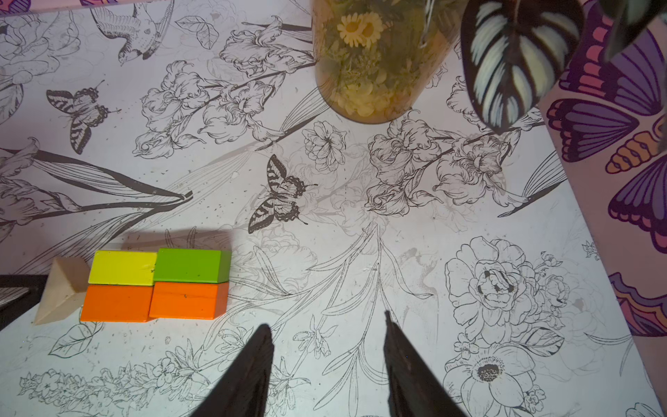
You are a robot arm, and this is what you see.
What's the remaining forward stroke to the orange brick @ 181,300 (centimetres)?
9.5
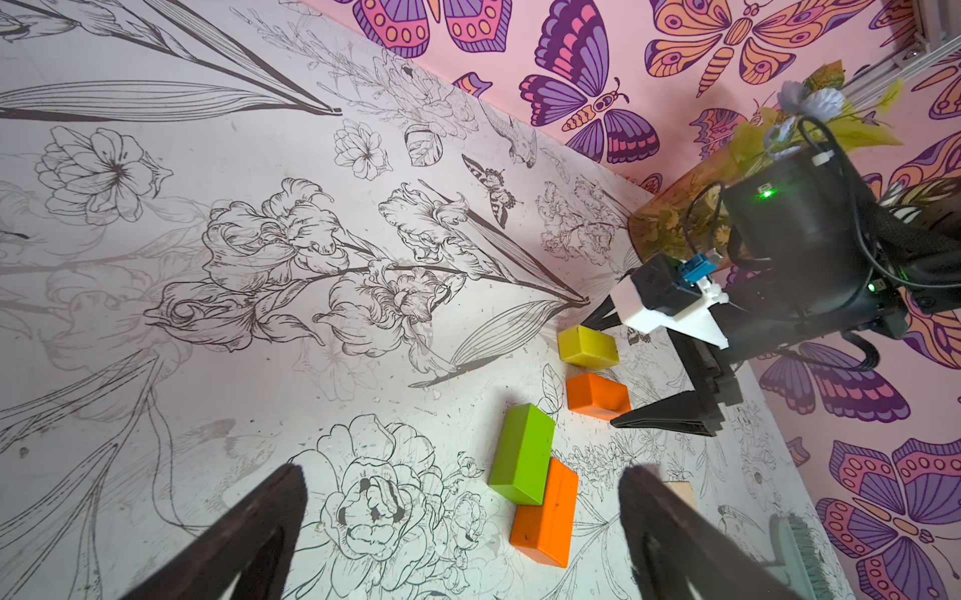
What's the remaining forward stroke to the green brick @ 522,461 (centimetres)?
10.4
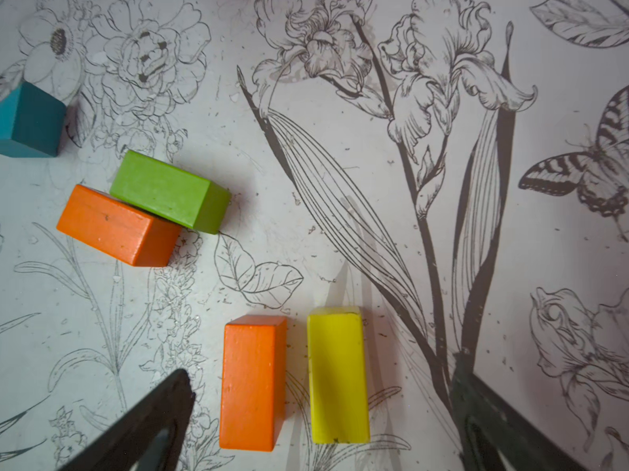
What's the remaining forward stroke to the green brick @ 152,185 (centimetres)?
9.5
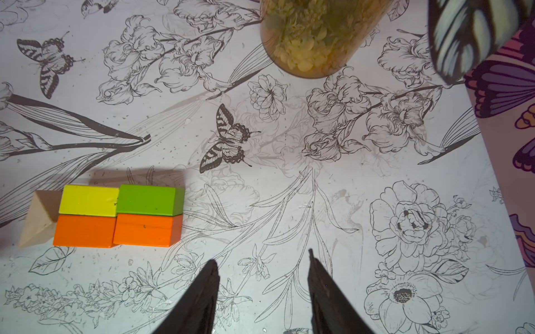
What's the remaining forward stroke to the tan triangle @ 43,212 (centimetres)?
9.5
